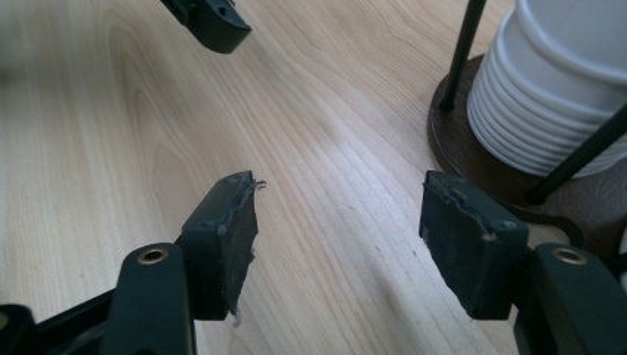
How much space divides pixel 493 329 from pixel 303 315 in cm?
8.3

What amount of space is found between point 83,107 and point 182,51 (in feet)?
0.274

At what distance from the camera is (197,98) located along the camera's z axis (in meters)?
0.224

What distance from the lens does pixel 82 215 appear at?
0.633 feet

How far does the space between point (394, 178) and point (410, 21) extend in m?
0.129

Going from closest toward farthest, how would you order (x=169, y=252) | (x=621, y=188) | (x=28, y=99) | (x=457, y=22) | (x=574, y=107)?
(x=169, y=252) → (x=574, y=107) → (x=621, y=188) → (x=457, y=22) → (x=28, y=99)

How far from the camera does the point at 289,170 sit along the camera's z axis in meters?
0.188

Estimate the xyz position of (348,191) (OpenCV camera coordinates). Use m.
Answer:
(0.020, 0.008, 0.177)

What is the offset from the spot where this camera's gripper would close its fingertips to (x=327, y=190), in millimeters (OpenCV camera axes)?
(-1, 1, 67)

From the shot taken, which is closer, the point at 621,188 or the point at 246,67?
the point at 621,188

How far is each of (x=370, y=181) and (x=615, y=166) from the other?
11.5 cm

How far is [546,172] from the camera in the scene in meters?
0.150

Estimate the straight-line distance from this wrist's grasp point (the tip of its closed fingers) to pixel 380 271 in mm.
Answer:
63

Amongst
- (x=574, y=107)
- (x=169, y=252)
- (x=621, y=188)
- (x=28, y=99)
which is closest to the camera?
(x=169, y=252)

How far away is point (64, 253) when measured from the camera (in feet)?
0.600

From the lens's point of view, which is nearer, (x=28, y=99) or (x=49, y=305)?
(x=49, y=305)

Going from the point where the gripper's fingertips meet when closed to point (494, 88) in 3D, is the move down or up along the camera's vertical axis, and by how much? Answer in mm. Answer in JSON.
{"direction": "up", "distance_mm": 46}

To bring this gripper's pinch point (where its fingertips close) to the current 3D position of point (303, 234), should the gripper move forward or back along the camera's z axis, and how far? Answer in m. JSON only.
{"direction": "forward", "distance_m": 0.057}

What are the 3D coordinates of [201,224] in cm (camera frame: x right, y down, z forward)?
(-2.4, 1.0, 6.9)

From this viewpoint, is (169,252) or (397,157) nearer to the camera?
(169,252)

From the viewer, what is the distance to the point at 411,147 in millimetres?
184

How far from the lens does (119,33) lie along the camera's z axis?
271 millimetres

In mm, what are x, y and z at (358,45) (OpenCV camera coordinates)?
(33, -94, 227)

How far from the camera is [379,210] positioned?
0.170 m

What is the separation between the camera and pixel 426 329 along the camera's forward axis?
142 mm

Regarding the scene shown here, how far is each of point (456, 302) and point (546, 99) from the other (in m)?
0.092

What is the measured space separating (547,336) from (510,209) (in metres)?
0.108
